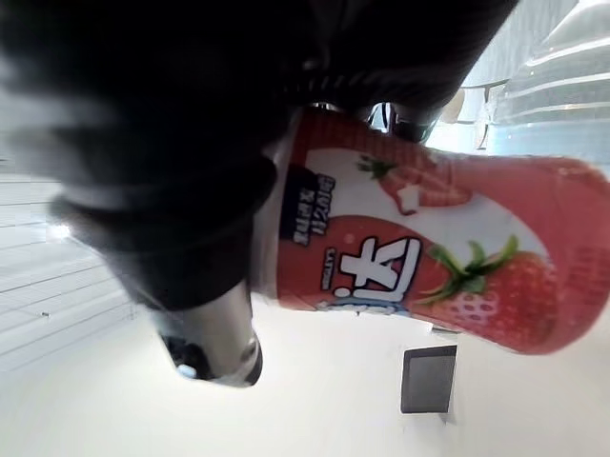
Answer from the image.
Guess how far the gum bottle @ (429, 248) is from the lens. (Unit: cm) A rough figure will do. About 8 centimetres from the camera.
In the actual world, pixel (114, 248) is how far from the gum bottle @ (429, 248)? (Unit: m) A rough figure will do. About 0.07 metres apart.
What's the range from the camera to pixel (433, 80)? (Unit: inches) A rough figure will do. About 3 inches.
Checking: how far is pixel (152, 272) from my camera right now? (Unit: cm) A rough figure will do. Somewhere near 6 centimetres.
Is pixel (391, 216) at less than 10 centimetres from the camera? yes
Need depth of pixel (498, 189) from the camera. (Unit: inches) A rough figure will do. Close to 3 inches.
